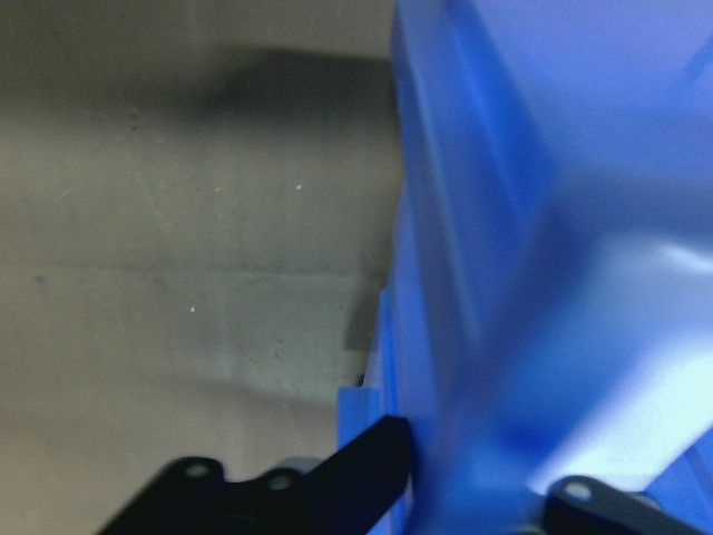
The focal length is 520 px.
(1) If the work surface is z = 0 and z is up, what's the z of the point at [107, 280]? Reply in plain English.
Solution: The point at [107, 280] is 0.000 metres above the work surface.
